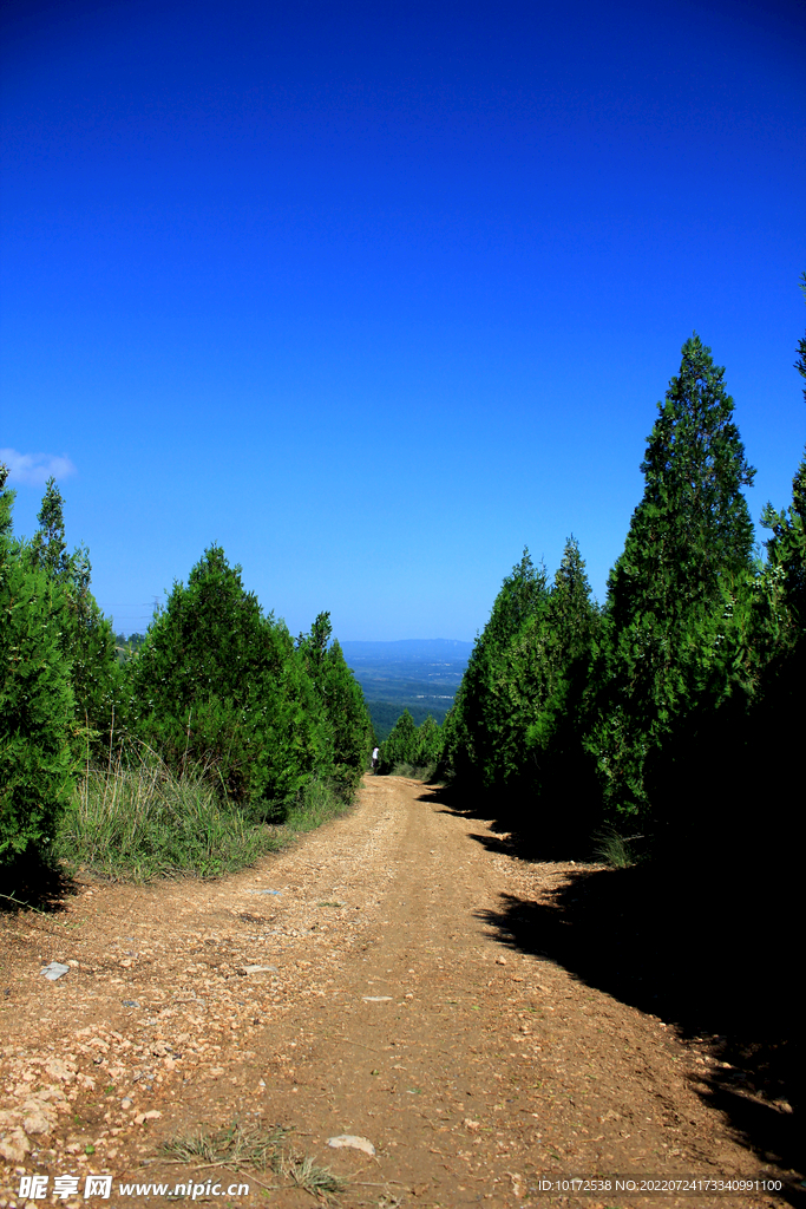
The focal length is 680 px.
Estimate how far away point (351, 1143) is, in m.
2.967
